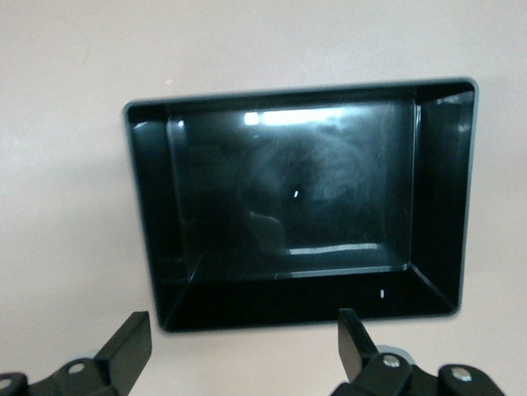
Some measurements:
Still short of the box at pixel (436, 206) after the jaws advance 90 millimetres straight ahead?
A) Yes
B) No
A
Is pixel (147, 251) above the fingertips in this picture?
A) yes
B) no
A
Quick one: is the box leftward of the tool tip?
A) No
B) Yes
A
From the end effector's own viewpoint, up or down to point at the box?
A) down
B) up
B
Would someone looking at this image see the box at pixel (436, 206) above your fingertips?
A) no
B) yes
B
